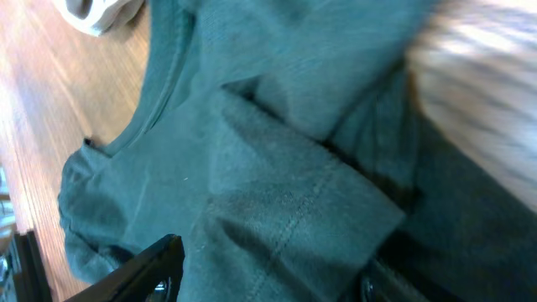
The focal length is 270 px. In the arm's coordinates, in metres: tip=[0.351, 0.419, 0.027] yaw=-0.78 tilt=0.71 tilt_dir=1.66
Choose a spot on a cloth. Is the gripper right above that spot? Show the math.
Cloth: pixel (277, 158)
Spot straight below the gripper: (265, 249)
Error right in the picture: about -0.001 m
Error up in the picture: about 0.032 m
Picture right, in the arm's axes = (cos(yaw), sin(yaw)) = (cos(-0.78), sin(-0.78)) = (0.711, -0.703)
Picture up, in the arm's axes = (-sin(yaw), cos(yaw)) = (0.703, 0.711)
Move = error right * picture right + error up * picture up = -0.001 * (0.711, -0.703) + 0.032 * (0.703, 0.711) = (0.022, 0.023) m
Goal = tip + move = (0.351, 0.419) + (0.022, 0.023) = (0.373, 0.442) m
Length of the move = sqrt(0.022^2 + 0.023^2) = 0.032 m
Lined up (within 0.02 m)? 0.032 >= 0.02, so no
